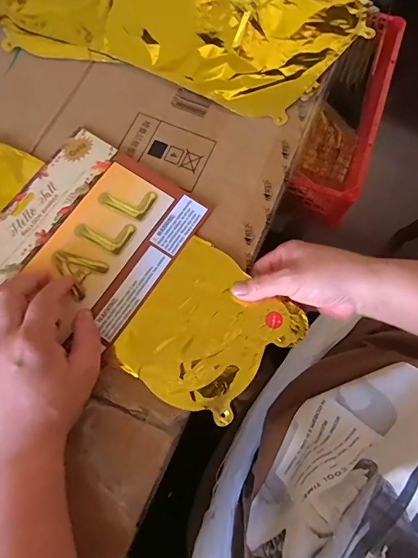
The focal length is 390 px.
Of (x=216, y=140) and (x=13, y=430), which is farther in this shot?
(x=216, y=140)

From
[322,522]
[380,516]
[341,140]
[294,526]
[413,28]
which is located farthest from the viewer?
[413,28]

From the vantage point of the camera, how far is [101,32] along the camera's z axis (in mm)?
427

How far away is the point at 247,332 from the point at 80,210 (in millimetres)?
195

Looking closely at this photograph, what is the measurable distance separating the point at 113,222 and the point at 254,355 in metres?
0.18

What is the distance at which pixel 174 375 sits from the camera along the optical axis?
33.7 centimetres

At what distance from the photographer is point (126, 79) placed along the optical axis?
41.6 centimetres

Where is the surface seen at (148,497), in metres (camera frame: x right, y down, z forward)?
(-0.047, 0.170, 0.321)

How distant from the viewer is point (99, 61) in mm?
422

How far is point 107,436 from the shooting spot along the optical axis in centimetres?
33.3

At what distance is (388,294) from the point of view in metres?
0.30

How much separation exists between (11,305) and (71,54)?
0.960 ft

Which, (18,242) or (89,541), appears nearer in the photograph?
(89,541)

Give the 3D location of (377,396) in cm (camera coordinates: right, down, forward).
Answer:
(14.8, 10.2, 33.6)

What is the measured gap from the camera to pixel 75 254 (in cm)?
36.8

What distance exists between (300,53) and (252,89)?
0.08m

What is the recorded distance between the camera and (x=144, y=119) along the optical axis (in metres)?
0.40

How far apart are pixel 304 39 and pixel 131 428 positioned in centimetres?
44.6

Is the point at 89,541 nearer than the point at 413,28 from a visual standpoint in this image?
Yes

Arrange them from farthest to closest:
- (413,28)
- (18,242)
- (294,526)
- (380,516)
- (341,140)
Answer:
(413,28)
(341,140)
(18,242)
(294,526)
(380,516)

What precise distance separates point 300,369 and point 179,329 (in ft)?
0.70

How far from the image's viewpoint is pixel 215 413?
331 mm

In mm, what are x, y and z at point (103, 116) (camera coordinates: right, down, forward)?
(-111, -171, 406)
